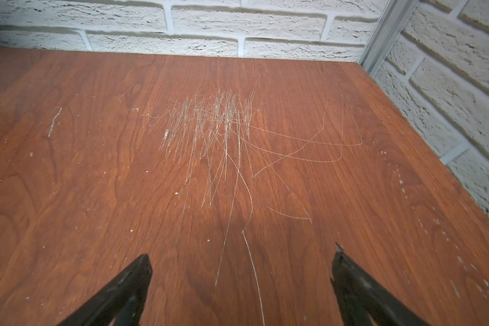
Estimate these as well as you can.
remaining gripper advance to the white brick located at <256, 24> - 397 mm
hand lateral shift for the white brick located at <256, 24> - right 16 mm
up/down move to align with the white brick located at <256, 24> (tool frame) - up 157 mm
